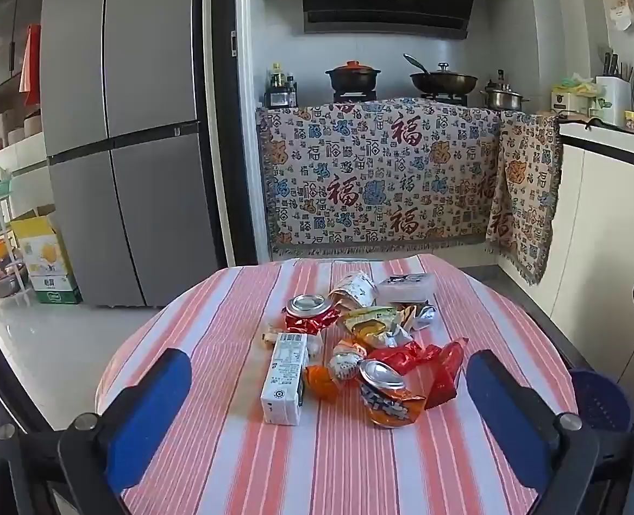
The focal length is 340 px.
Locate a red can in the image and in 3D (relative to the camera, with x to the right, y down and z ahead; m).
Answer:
(309,311), at (-0.010, 0.076, 0.467)

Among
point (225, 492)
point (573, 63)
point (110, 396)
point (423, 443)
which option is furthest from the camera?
point (573, 63)

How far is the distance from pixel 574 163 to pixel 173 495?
1262mm

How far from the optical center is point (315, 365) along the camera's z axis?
401 mm

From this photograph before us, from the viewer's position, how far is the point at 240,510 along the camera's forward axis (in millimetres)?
246

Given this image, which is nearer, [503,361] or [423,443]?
[423,443]

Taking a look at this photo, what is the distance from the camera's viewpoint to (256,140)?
1151mm

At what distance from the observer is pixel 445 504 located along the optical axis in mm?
237

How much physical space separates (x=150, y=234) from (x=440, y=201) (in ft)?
3.91

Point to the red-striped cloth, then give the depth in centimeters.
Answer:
(334,473), 28.6 centimeters

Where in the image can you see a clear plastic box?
(407, 286)

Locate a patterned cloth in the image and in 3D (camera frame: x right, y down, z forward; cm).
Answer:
(388, 180), at (27.2, -29.3, 122.7)

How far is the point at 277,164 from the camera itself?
3.944 ft

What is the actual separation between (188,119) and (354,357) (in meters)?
1.06

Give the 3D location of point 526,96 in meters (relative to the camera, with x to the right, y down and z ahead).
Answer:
(1.024, -0.789, 1.262)

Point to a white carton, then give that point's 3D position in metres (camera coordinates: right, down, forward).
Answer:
(283, 378), at (-0.038, 0.136, 0.357)

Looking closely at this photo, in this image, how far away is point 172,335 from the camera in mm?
497

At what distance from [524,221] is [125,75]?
64.81 inches

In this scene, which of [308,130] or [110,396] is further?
[308,130]

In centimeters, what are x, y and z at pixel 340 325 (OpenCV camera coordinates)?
(3.4, 9.8, 47.7)

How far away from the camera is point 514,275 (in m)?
1.26

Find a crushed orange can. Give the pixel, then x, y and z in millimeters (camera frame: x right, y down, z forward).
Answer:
(388, 395), at (76, 148, 331)

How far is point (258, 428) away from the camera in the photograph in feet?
1.12
